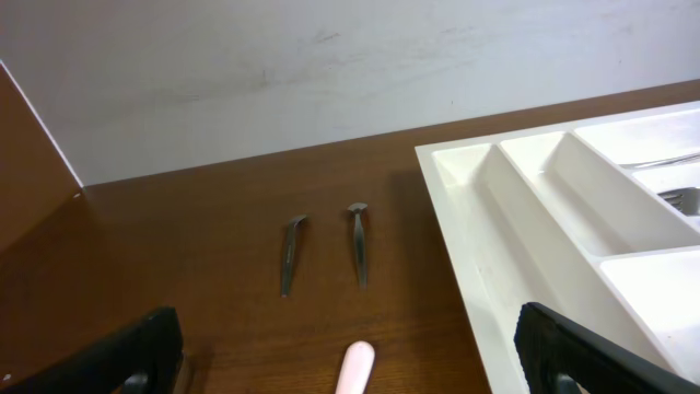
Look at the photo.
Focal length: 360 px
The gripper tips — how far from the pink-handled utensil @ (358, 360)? 18.2 centimeters
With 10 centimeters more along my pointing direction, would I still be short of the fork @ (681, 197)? Yes
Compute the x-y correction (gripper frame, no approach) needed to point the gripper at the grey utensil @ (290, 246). Left 6.7 centimeters and down 14.9 centimeters
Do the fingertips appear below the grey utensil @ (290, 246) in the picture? Yes
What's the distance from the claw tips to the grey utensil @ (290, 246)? 30.5 centimeters
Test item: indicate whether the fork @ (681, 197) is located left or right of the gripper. Right
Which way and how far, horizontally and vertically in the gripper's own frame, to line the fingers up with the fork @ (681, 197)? Right 32.1 centimeters and down 7.7 centimeters
